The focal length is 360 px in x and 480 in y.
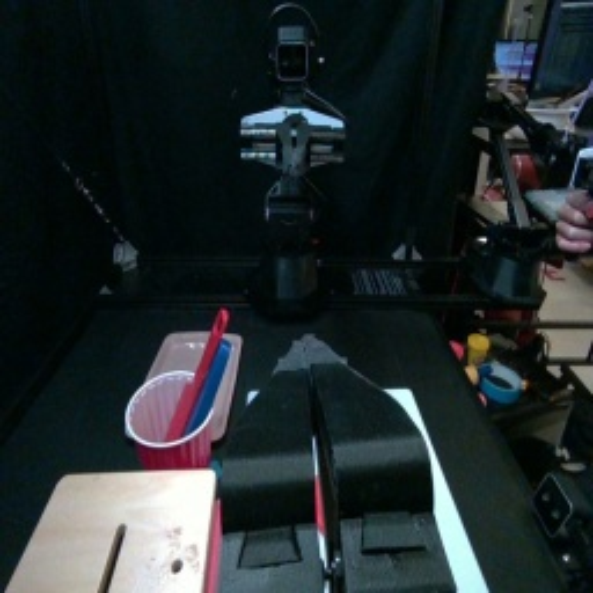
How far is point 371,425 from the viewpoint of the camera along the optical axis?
0.082m

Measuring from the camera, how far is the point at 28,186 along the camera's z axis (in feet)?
1.913

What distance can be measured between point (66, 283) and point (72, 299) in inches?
1.17

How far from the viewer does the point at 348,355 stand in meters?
0.629

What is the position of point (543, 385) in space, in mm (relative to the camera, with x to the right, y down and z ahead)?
(539, 145, 782)

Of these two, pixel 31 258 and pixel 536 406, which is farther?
pixel 536 406

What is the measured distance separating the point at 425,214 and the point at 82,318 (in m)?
0.775

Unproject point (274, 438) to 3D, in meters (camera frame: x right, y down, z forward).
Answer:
(-0.005, 0.024, 0.081)

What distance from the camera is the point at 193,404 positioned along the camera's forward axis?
1.283ft

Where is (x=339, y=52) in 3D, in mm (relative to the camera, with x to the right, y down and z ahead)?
(92, -395, 772)

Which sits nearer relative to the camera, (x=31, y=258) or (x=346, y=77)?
(x=31, y=258)

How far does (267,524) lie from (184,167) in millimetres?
870

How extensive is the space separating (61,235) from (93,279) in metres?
0.119

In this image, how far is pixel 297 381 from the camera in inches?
4.26

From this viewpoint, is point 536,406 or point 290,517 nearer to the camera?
point 290,517

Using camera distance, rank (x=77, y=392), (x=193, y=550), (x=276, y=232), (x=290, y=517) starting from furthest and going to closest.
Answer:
1. (x=276, y=232)
2. (x=77, y=392)
3. (x=193, y=550)
4. (x=290, y=517)

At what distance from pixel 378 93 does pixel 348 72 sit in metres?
0.075

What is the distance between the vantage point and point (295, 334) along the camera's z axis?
0.672 meters

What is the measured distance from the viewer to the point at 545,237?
0.748 meters

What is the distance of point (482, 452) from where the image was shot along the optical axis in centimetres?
47.6

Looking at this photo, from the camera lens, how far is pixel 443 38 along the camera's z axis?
77.7 centimetres

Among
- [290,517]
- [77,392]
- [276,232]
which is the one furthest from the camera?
[276,232]

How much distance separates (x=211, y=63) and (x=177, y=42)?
77mm
